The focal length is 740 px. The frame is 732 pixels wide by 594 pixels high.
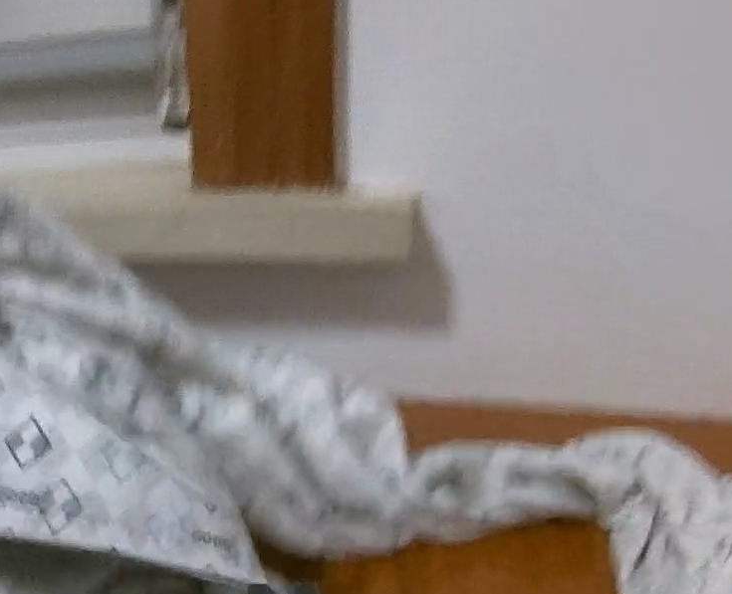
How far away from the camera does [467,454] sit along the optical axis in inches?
12.66

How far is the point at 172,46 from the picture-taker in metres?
0.417

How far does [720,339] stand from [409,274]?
0.178 metres

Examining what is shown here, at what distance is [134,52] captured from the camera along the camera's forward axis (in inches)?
16.71

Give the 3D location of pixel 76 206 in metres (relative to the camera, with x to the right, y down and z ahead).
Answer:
(-0.148, -0.051, 0.366)

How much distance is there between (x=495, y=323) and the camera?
0.387m

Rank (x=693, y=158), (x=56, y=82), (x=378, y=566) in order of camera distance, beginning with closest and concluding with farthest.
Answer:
(x=378, y=566) → (x=693, y=158) → (x=56, y=82)

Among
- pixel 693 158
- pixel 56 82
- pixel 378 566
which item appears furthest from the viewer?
pixel 56 82

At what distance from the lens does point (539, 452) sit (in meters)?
0.321

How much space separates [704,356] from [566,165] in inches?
5.25

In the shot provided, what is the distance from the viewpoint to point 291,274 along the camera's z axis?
38.4cm

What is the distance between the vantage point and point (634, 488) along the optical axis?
30.2cm

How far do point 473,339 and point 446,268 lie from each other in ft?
0.137

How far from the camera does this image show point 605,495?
1.000 ft

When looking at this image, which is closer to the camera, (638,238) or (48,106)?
(638,238)

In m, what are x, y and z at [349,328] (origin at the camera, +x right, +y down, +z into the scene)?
(-0.009, 0.017, 0.392)

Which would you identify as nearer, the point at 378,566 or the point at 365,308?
the point at 378,566

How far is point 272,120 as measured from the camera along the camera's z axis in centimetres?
35.2

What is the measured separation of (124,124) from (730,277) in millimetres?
366

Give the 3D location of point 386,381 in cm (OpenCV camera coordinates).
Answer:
(1.1, 4.5, 40.0)

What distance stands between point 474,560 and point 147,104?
0.326m

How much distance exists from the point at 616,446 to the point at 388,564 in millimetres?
115
